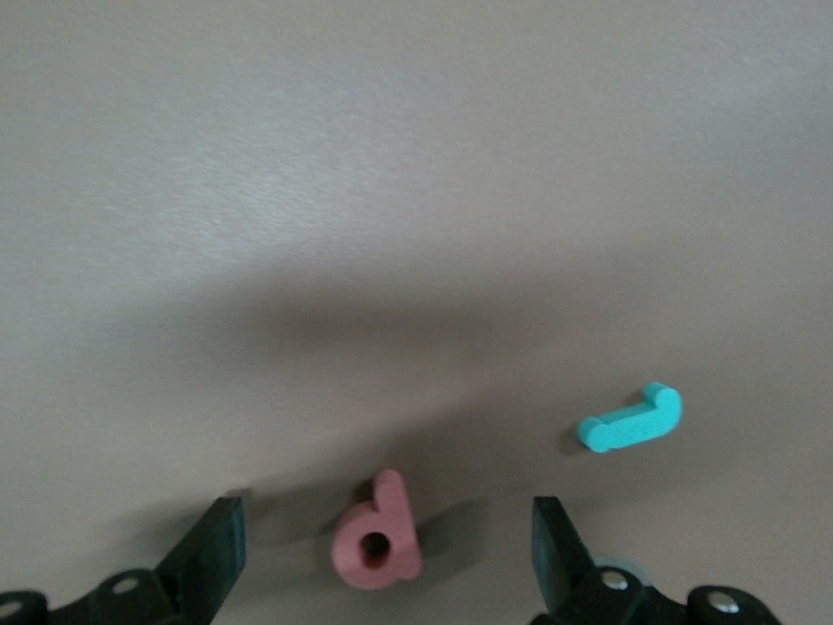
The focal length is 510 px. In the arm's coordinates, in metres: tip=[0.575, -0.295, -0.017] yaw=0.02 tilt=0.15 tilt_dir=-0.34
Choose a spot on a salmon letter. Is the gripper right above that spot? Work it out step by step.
Salmon letter: at (376, 543)
Going straight down, the gripper lands at: (388, 508)
Error right in the picture ≈ -0.005 m
Error up in the picture ≈ -0.009 m
Picture right, in the arm's axes = (cos(yaw), sin(yaw)) = (cos(0.02), sin(0.02)) = (1.000, 0.020)
Picture up, in the arm's axes = (-sin(yaw), cos(yaw)) = (-0.020, 1.000)
Move = error right * picture right + error up * picture up = -0.005 * (1.000, 0.020) + (-0.009) * (-0.020, 1.000) = (-0.005, -0.009) m
Target = tip + move = (0.575, -0.295) + (-0.005, -0.009) = (0.570, -0.304) m
Length of the move = sqrt((-0.005)^2 + (-0.009)^2) = 0.010 m
Lined up (within 0.02 m)? 0.010 < 0.02, so yes
